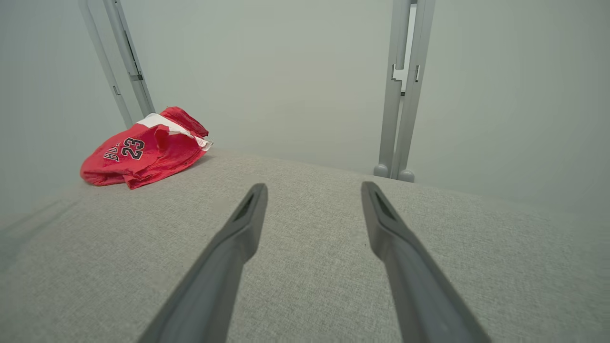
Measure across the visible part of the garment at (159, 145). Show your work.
True span: about 22.3 cm
Opposite edges: (95, 184), (198, 122)
Span in pixels = sqrt((198 - 95)^2 + (184 - 122)^2) = 120 px
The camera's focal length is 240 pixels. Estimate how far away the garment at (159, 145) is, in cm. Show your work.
Depth = focal length * true span / span in pixels = 240 * 22.3 / 120 = 44.6 cm
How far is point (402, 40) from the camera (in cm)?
52.1
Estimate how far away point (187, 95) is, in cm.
90.6
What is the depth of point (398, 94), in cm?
57.6
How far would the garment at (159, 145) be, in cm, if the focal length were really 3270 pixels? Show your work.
Depth = focal length * true span / span in pixels = 3270 * 22.3 / 120 = 607.7 cm
